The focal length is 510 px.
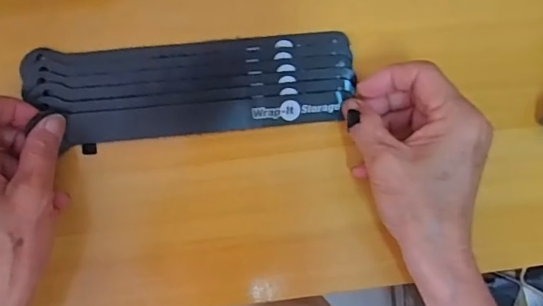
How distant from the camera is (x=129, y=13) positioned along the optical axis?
0.312 m

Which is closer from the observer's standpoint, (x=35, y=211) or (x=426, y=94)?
(x=35, y=211)

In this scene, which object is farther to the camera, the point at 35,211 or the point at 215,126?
the point at 215,126

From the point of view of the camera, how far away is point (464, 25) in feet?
1.124

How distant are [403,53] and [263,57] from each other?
0.302ft

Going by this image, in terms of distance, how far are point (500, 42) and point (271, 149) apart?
0.171 metres

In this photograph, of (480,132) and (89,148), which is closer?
(480,132)

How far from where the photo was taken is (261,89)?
1.047 feet

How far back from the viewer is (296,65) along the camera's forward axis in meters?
0.323

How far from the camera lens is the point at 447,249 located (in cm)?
27.1

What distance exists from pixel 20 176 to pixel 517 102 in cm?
31.7

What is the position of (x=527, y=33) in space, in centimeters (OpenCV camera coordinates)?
(17.3, -8.1, 34.8)

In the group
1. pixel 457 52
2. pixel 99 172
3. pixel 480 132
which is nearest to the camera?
pixel 480 132

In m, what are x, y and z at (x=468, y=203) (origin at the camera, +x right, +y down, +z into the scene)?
(0.107, 0.028, 0.277)

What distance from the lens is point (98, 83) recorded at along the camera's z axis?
0.307 meters

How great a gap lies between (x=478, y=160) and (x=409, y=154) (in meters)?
0.036

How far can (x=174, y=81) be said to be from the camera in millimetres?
313

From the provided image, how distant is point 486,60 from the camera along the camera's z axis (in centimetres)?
34.6

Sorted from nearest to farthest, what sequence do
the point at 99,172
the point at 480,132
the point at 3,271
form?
the point at 3,271
the point at 480,132
the point at 99,172

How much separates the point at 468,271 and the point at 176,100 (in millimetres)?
195

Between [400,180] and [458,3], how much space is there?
0.466 feet

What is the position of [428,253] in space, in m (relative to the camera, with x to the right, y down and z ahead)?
(0.084, 0.054, 0.274)

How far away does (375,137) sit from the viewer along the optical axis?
0.290m
